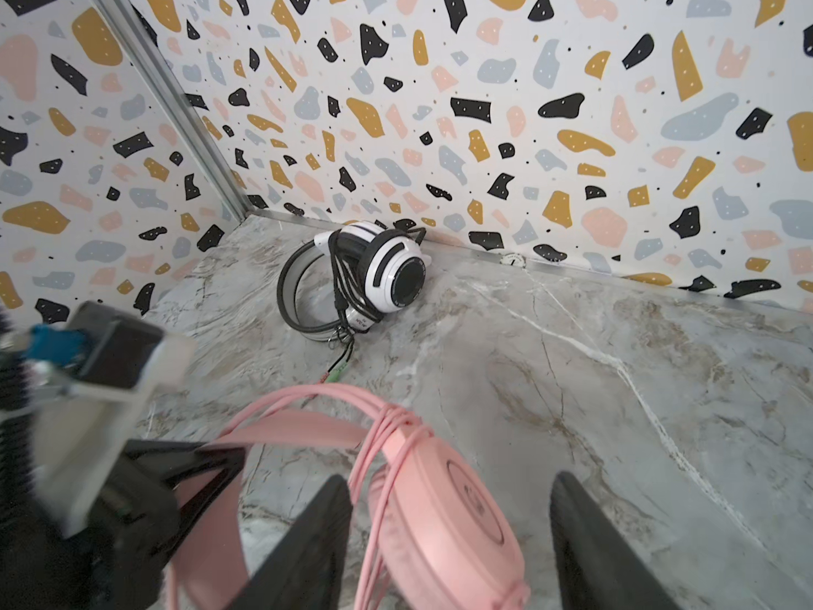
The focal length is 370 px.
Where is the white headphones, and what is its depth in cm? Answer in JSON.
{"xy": [379, 263], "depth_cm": 45.3}
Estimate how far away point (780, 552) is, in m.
0.299
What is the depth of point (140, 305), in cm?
65.2
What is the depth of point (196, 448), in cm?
24.4
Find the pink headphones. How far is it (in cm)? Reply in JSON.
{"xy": [442, 539], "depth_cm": 18.4}
